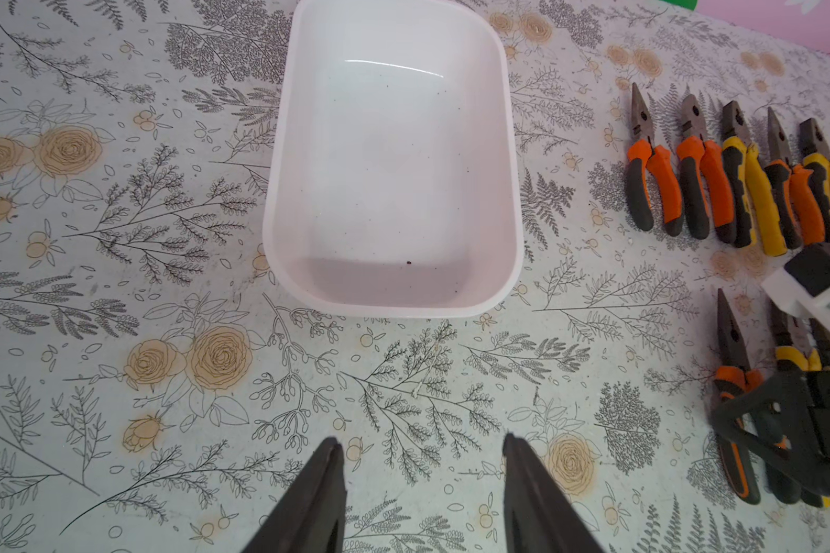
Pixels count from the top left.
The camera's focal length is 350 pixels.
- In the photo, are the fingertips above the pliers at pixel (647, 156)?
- No.
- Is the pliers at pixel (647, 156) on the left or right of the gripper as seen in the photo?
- Right.
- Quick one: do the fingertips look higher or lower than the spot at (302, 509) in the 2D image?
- Higher.
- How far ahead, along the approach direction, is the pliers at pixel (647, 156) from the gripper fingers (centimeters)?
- 27 centimeters.
